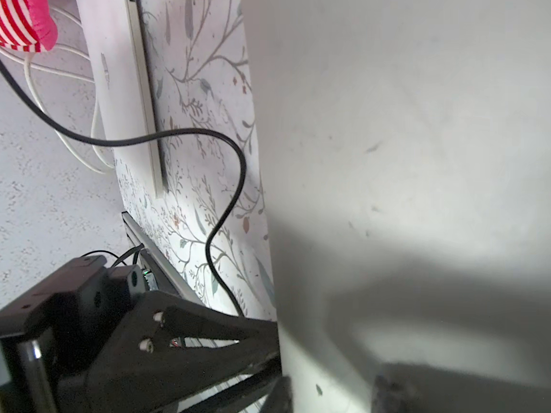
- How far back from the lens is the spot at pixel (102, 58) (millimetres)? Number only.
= 424
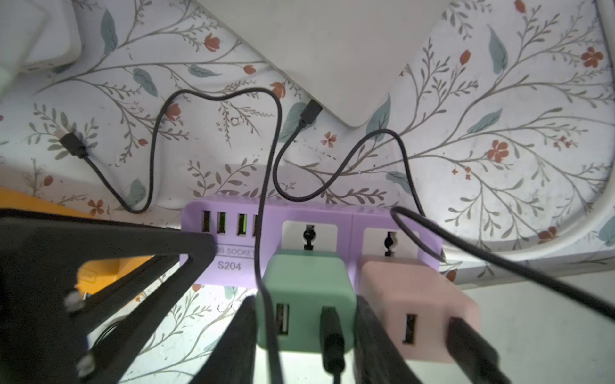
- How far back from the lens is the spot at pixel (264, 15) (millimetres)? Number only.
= 149
